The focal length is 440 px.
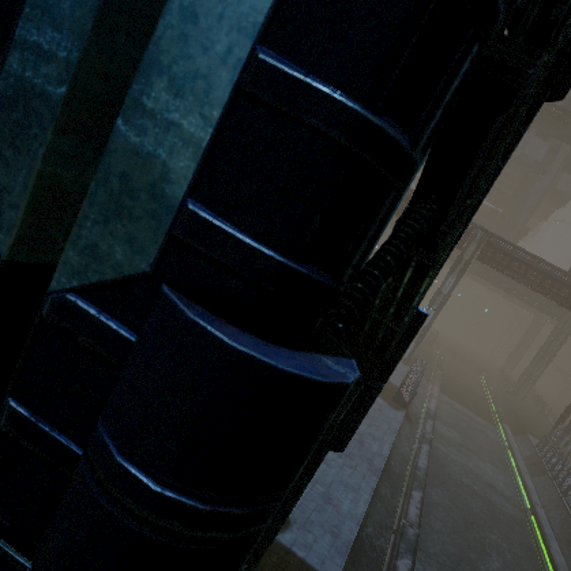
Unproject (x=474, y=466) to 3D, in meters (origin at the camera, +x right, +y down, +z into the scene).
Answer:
(11.11, 10.64, 23.65)

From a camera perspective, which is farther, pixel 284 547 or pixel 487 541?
pixel 487 541

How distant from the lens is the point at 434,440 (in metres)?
24.4

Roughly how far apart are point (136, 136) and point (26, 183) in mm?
240

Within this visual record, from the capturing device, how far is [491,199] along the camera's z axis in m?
54.1

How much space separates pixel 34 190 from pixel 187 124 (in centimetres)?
33

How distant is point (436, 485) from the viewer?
18.9 meters

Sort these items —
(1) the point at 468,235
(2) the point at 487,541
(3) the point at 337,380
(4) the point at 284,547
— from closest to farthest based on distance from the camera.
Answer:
1. (3) the point at 337,380
2. (4) the point at 284,547
3. (2) the point at 487,541
4. (1) the point at 468,235

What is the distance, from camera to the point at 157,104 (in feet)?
2.46

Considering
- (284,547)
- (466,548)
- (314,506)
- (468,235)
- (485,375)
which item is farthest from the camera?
(485,375)

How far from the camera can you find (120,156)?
2.54 ft

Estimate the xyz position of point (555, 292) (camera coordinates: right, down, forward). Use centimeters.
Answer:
(1968, 53, 3005)

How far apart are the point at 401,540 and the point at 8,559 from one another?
14.3m

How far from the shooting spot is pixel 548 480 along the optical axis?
2498 centimetres

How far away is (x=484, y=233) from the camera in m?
32.4

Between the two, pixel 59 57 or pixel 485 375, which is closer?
pixel 59 57

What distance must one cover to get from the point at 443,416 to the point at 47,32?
3331 centimetres

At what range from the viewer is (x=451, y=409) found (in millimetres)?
33182

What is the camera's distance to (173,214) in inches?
29.4

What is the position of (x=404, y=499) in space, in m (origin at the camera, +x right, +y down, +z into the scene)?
(4.65, 8.41, 15.97)

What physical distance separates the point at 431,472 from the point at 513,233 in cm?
4263

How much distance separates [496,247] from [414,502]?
2261 cm

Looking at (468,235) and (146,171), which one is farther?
(468,235)
